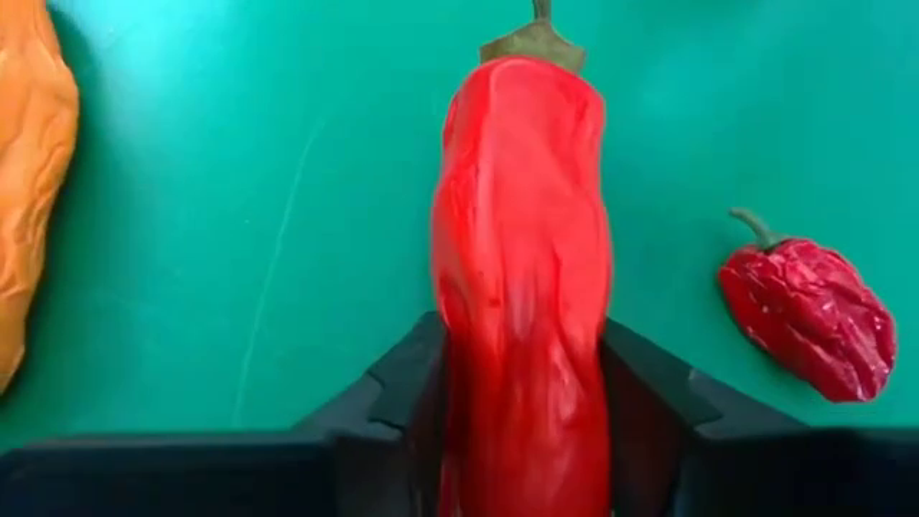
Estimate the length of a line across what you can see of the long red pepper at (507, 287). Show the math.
True size ≈ 3.4 cm
Edges: (435, 287), (609, 287)
Apparent size = 609 - 435 = 174 px
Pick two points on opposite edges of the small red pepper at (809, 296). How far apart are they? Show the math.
True size ≈ 2.9 cm
Edges: (768, 354), (840, 254)
Apparent size = sqrt((840 - 768)^2 + (354 - 254)^2) = 123 px
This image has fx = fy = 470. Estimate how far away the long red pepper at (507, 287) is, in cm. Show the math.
Depth = focal length * true size / apparent size = 470 * 3.4 / 174 = 9.2 cm
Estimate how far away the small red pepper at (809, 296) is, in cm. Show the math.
Depth = focal length * true size / apparent size = 470 * 2.9 / 123 = 11.1 cm
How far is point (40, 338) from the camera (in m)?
0.11
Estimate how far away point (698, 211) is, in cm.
12.7
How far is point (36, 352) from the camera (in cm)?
10.7
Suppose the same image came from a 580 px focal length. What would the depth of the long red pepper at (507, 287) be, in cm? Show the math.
Depth = focal length * true size / apparent size = 580 * 3.4 / 174 = 11.3 cm
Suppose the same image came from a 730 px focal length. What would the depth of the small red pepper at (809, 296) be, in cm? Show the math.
Depth = focal length * true size / apparent size = 730 * 2.9 / 123 = 17.2 cm
